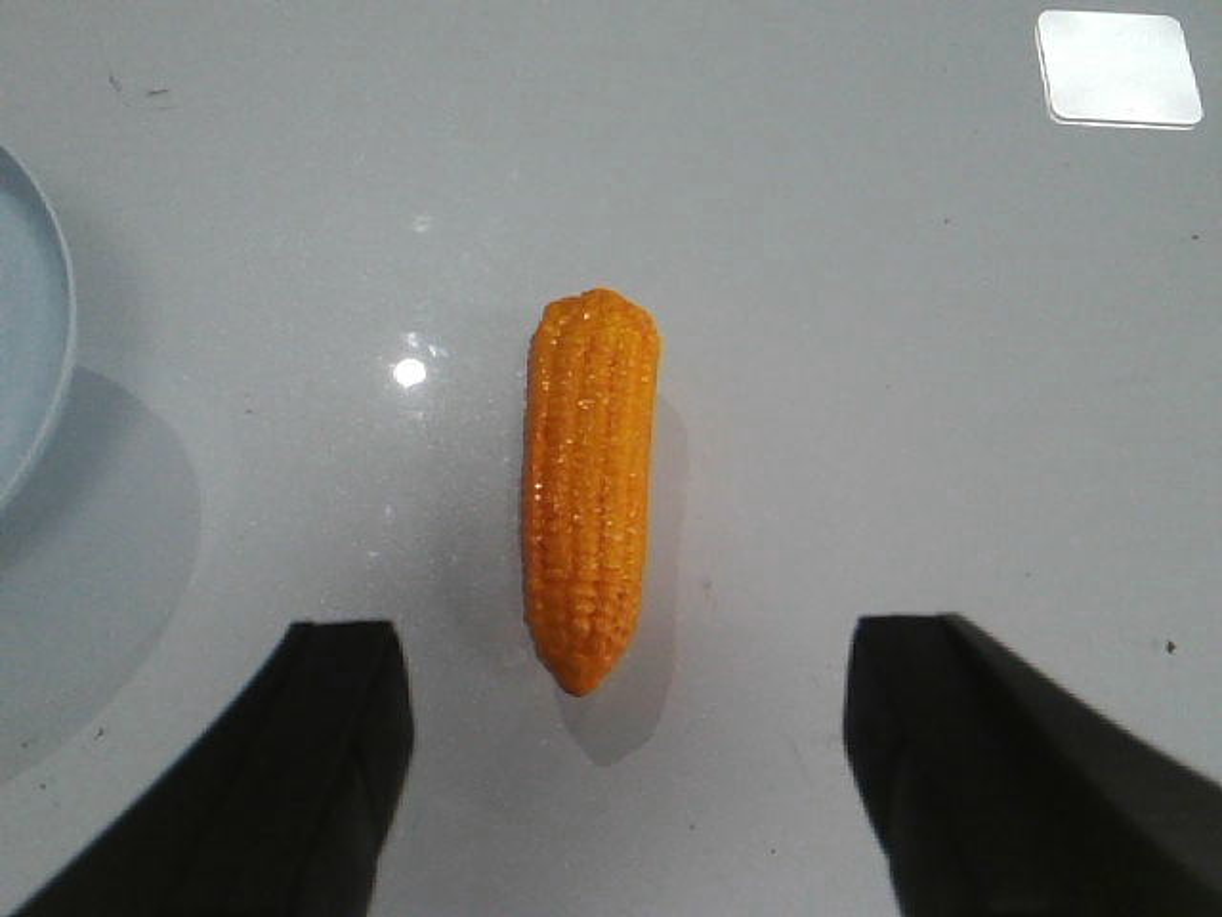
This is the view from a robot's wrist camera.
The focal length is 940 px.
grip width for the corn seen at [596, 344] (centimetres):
3.9
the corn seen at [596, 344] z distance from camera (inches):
12.3
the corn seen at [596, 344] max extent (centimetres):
13.4
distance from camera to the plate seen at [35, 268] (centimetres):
34.0
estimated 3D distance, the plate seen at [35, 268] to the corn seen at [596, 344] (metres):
0.205
